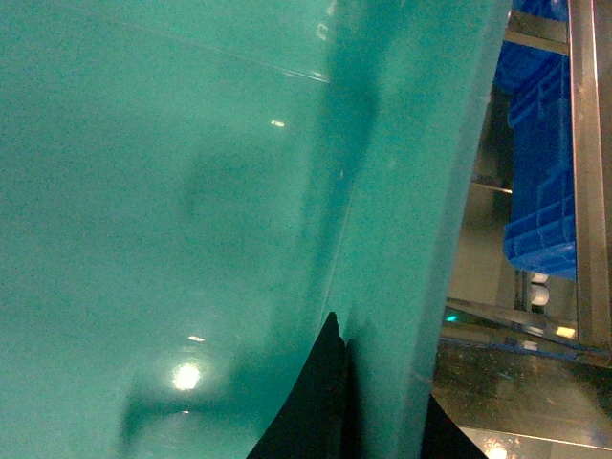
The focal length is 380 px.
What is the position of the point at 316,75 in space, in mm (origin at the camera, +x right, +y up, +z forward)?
(2, 71, 167)

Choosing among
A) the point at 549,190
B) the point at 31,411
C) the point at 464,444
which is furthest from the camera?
the point at 549,190

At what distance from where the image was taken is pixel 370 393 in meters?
0.074

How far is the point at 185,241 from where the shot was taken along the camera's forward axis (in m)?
0.161

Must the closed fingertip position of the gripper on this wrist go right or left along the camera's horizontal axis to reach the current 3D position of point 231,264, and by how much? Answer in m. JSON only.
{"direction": "left", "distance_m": 0.043}

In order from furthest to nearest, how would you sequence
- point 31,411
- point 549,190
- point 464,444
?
point 549,190 → point 31,411 → point 464,444

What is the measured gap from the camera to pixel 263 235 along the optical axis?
16.2cm

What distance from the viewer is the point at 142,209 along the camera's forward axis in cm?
16.2

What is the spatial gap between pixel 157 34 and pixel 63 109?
5.1 cm

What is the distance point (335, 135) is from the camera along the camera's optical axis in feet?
0.542

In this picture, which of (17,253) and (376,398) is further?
(17,253)

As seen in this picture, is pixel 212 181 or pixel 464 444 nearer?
pixel 464 444

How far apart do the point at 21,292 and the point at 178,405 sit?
7.9 centimetres

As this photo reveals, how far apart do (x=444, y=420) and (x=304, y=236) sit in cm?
10.6

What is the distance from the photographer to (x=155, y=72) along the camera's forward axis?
6.45 inches

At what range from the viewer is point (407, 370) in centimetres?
6.2

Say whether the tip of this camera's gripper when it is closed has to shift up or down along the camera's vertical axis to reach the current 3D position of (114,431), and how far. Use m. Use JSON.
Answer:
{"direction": "down", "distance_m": 0.054}

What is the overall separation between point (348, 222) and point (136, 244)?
8.9 centimetres

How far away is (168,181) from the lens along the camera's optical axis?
0.163 metres

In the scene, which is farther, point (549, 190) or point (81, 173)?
point (549, 190)

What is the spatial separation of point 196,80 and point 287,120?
0.140 feet

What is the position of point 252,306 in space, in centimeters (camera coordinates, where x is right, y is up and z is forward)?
(-2.5, -2.9, 15.9)

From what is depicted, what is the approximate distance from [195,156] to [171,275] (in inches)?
2.03

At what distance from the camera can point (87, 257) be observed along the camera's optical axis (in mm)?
159

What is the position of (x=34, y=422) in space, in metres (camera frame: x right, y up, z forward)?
(-0.108, -0.072, 0.148)

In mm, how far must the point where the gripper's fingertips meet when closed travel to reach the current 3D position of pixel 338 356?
22

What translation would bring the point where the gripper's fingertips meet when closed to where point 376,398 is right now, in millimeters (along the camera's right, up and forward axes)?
(3, -8, -29)
